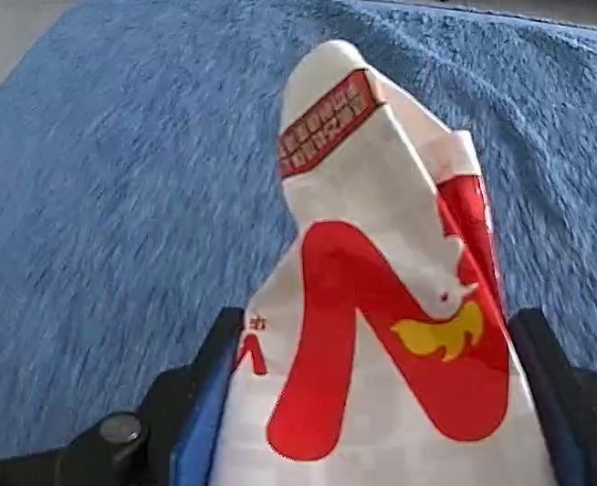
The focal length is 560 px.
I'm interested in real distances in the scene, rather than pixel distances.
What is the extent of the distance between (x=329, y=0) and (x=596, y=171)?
21.7cm

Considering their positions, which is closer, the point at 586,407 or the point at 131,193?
the point at 586,407

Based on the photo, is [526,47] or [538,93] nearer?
[538,93]

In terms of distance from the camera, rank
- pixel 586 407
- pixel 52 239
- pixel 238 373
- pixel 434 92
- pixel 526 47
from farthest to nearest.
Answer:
pixel 526 47, pixel 434 92, pixel 52 239, pixel 238 373, pixel 586 407

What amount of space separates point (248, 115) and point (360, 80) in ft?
0.579

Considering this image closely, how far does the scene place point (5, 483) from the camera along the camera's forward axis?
0.077 meters

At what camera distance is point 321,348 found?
0.350 ft

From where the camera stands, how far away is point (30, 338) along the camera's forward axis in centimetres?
20.6

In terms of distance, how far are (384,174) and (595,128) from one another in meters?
0.232

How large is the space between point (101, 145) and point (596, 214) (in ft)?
0.824

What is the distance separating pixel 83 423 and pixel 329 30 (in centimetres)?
27.3

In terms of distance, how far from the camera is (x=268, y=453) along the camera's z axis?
9.1cm

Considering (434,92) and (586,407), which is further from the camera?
(434,92)

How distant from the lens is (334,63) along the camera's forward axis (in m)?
0.126

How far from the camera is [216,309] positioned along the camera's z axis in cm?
21.7

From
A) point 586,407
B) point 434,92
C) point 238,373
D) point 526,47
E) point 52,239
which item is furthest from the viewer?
point 526,47

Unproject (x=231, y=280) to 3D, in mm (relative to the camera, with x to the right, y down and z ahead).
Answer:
(-27, 15, 226)

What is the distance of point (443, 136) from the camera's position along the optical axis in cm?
12.3

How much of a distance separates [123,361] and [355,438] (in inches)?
5.28

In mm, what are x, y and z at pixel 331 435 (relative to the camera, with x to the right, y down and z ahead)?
(5, 33, 93)

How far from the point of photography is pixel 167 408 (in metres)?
0.091

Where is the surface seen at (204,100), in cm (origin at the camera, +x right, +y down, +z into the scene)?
(-5.3, -7.6, 29.8)

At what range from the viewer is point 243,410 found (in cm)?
9.9
